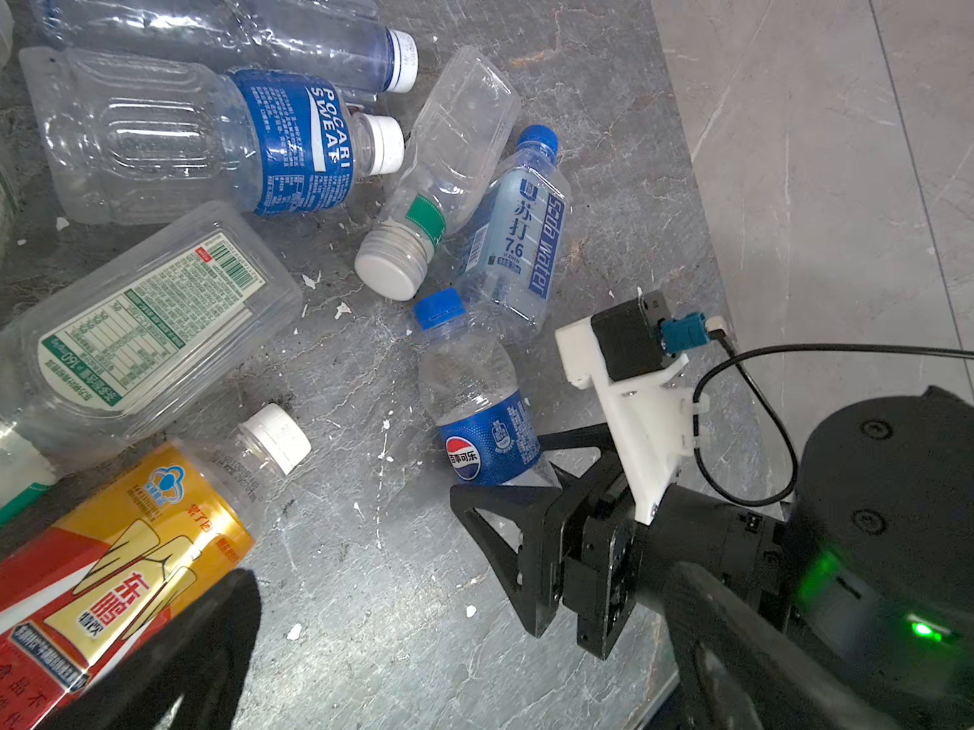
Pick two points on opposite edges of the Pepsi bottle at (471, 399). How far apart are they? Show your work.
Actual span ≈ 5.6 cm
Opposite edges: (429, 416), (516, 382)
Span in the image = √((516 − 429)² + (416 − 382)²) = 93 px
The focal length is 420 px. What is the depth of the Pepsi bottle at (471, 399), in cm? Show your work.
Depth = focal length × actual span / span in the image = 420 × 5.6 / 93 = 25.3 cm
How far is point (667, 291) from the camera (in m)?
0.468
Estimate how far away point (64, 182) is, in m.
0.160
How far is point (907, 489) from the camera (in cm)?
10.9
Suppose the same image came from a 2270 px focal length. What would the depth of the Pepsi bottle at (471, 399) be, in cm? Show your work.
Depth = focal length × actual span / span in the image = 2270 × 5.6 / 93 = 136.7 cm
